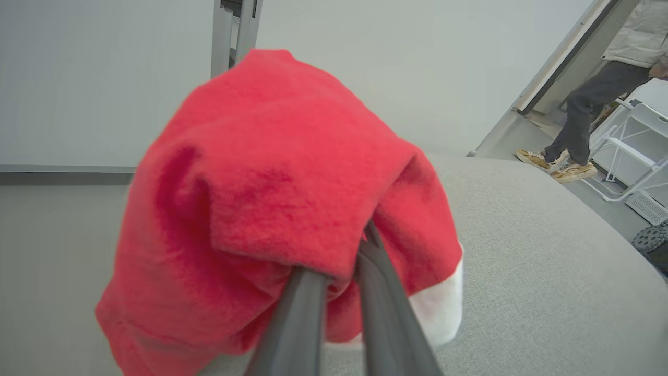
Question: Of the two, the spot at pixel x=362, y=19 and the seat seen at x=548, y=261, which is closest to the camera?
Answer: The seat seen at x=548, y=261 is in front.

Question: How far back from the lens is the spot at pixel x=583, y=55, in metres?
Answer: 2.842 metres.

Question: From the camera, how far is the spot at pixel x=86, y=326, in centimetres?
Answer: I'd estimate 39.7 centimetres.

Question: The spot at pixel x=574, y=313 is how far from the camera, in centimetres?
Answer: Maybe 32.0 centimetres.

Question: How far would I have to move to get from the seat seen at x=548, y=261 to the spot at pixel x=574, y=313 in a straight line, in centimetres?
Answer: 8.1 centimetres

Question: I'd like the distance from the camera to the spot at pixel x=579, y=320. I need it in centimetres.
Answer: It's roughly 31.4 centimetres from the lens.

